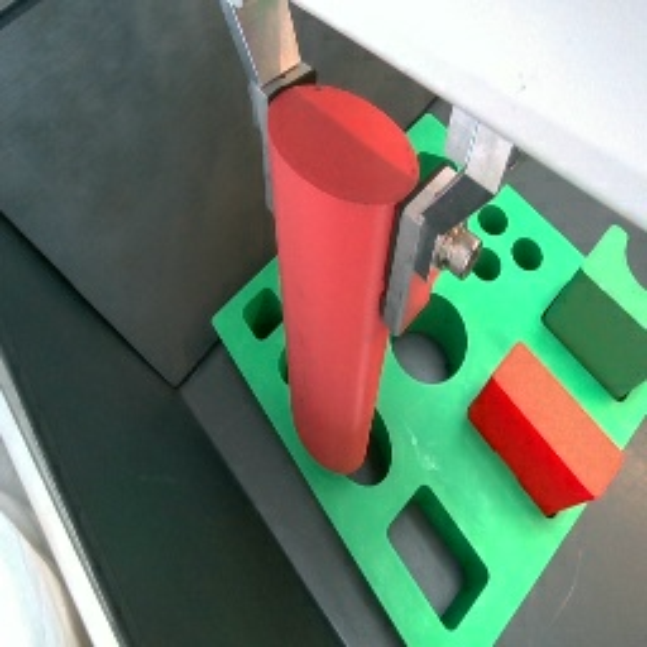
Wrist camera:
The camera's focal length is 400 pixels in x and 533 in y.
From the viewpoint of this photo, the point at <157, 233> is 30.0 centimeters away.
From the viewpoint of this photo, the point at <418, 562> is 27.0 centimeters away.
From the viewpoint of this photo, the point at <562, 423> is 19.7 centimeters away.
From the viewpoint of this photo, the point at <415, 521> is 27.8 centimeters away.
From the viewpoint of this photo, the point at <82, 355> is 24.0 centimeters away.
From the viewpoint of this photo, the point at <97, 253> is 28.3 centimeters away.
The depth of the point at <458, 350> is 28.9 centimeters.
